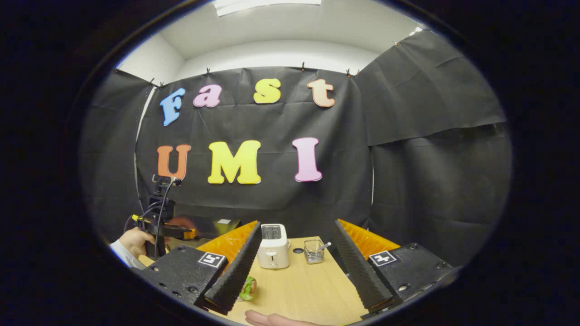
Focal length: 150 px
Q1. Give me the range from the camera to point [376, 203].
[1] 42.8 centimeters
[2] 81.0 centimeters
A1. [2] 81.0 centimeters

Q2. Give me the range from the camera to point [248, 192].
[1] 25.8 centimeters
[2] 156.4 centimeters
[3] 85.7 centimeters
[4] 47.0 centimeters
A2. [3] 85.7 centimeters

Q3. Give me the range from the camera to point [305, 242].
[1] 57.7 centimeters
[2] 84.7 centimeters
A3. [1] 57.7 centimeters

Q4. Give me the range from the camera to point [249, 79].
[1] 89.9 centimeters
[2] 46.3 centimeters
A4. [1] 89.9 centimeters

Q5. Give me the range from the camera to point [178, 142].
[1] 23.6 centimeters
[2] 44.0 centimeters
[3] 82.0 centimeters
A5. [3] 82.0 centimeters

